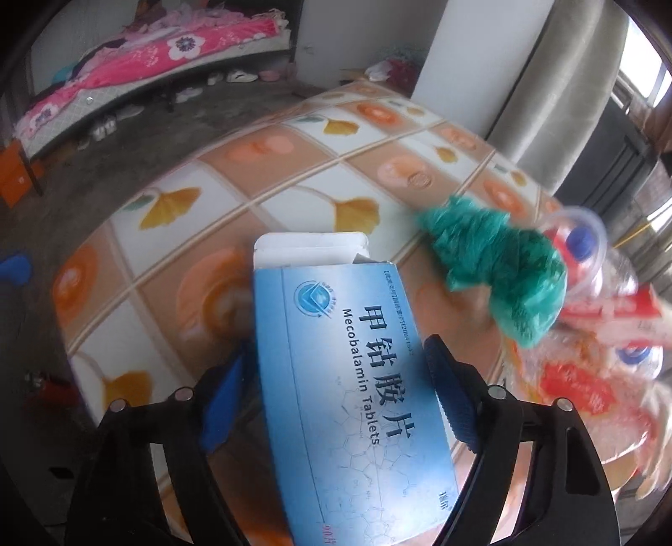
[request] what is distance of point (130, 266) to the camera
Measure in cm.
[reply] 12.3 centimetres.
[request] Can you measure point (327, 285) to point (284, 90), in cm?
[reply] 184.6 centimetres.
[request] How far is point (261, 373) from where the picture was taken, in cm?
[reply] 8.7 centimetres.
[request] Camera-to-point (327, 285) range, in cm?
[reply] 11.3 centimetres.
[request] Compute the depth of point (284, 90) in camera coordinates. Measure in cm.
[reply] 139.7 centimetres.
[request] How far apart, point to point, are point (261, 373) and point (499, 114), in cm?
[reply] 84.4 centimetres.
